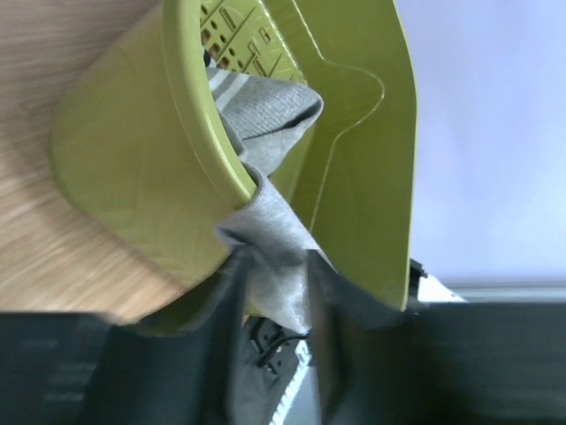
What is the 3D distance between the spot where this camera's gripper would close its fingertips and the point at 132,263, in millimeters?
167

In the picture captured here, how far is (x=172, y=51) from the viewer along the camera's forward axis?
4.72 inches

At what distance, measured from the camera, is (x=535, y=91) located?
0.49 meters

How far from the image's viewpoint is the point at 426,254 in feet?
2.31

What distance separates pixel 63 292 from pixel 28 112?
119 mm

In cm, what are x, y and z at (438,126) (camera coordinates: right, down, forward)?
(25.5, -14.6, 57.1)

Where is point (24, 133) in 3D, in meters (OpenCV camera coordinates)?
(-0.165, -0.052, 0.219)

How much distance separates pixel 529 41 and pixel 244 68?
39.0 centimetres

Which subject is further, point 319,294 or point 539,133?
point 539,133

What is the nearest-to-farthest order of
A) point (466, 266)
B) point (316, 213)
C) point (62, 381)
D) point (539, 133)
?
point (62, 381) → point (316, 213) → point (539, 133) → point (466, 266)

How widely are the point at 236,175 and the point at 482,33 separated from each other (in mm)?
523

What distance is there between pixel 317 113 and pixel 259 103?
0.05 m

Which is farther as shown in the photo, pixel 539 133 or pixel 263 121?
pixel 539 133

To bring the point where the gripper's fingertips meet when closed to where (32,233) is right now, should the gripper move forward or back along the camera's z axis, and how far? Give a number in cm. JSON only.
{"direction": "forward", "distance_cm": 6.6}

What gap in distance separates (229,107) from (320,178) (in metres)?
0.19

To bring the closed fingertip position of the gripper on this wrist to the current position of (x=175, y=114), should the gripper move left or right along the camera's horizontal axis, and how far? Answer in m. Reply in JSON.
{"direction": "left", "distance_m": 0.037}

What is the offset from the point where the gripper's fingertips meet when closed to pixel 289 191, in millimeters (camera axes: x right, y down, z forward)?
(10, -46, 282)

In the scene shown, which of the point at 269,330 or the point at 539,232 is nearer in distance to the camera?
the point at 269,330

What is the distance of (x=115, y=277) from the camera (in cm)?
25.6

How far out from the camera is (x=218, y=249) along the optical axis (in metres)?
0.18

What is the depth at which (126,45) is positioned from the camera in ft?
0.52

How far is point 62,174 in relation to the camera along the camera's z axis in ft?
0.70

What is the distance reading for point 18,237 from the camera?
20.9 centimetres

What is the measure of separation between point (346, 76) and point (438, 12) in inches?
6.75

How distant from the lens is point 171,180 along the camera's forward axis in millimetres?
151

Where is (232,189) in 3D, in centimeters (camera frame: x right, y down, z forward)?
(-1.9, -0.9, 12.9)

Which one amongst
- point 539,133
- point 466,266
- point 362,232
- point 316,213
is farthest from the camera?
point 466,266
